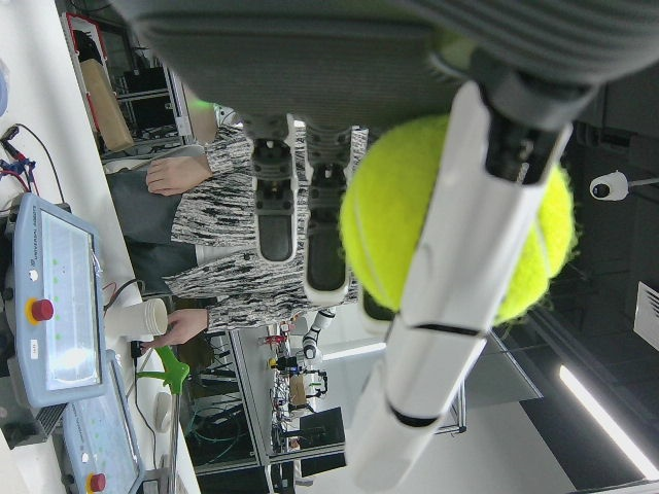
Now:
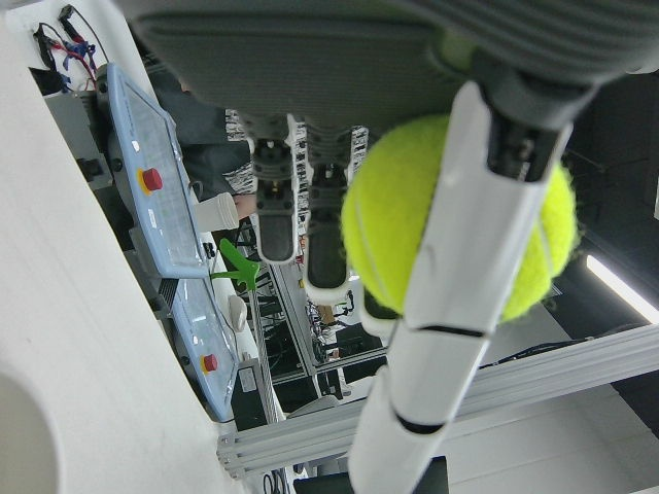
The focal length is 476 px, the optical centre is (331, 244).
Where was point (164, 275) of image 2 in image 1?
[38, 406]
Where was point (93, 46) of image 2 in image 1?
[33, 162]
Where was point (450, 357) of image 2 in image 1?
moved
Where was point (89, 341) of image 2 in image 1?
out of view
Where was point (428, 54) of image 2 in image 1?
on the gripper
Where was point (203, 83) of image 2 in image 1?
on the gripper
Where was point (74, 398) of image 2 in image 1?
out of view
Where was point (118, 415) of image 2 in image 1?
out of view
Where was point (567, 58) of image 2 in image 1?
on the gripper
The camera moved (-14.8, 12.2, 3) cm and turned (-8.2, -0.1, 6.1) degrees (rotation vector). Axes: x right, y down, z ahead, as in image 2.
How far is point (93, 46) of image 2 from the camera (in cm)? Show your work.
Match in image 1: (33, 162)
Lens distortion: small
Corrected for the turn = (33, 162) rotated by (8.2, 0.1, -6.1) degrees = (14, 124)
Disparity in x = 14 - 93 = -79 px
Pixels from centre = 14 - 331 = -317 px
Depth = (focal length * move right - pixels from centre * move ahead) / disparity = (476 * (-14.8) - (-317) * 3) / (-79) = (-7044.8 - (-951)) / (-79) = -6093.8 / (-79) = 77.1 cm
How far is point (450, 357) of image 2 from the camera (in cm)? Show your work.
Match in image 1: it moved, so can't triangulate
Estimated depth ~ 8.4 cm
